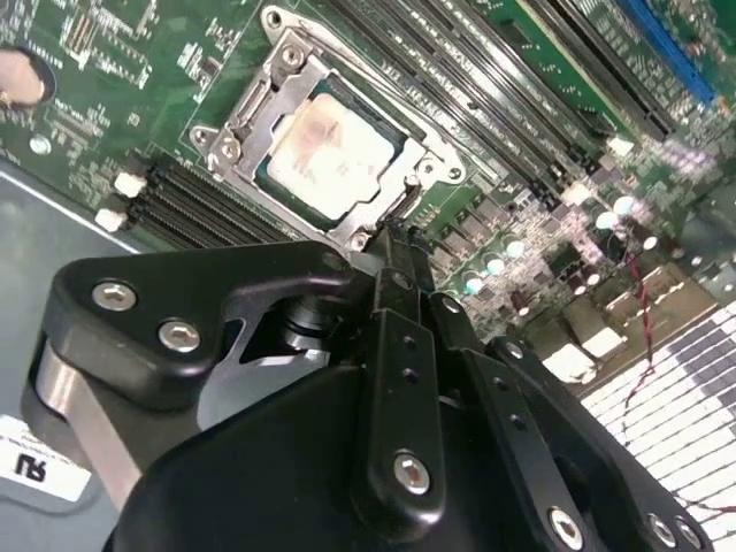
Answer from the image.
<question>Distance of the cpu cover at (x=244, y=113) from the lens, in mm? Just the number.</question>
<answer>179</answer>
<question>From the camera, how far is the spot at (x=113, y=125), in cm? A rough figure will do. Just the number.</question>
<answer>19</answer>
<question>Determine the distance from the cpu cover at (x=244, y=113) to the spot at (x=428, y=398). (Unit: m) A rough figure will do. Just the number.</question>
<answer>0.14</answer>
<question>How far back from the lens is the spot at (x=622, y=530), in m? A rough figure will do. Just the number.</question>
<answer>0.08</answer>
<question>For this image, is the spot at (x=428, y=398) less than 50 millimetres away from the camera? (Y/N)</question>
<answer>N.</answer>
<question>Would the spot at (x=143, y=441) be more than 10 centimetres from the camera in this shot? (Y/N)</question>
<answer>N.</answer>
